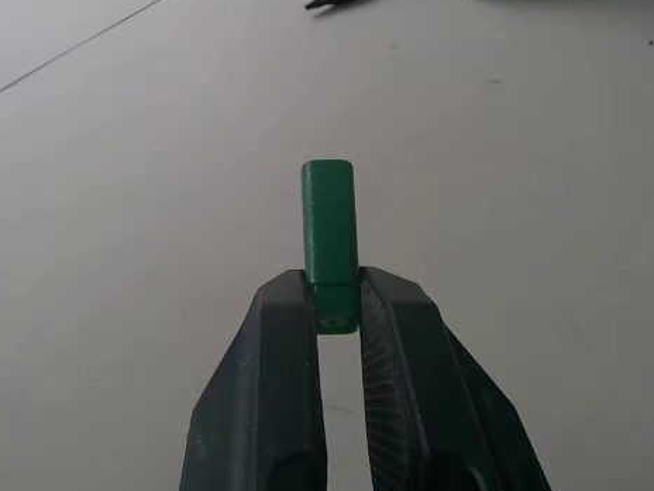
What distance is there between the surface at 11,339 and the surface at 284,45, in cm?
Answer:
About 16.8 cm.
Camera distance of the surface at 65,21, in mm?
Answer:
About 290 mm.
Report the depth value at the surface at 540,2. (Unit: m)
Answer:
About 0.249 m.
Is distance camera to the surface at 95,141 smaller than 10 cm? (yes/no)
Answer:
No.
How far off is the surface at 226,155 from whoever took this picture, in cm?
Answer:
About 20.6 cm.
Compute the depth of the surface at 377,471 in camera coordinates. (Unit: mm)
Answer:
About 78 mm.
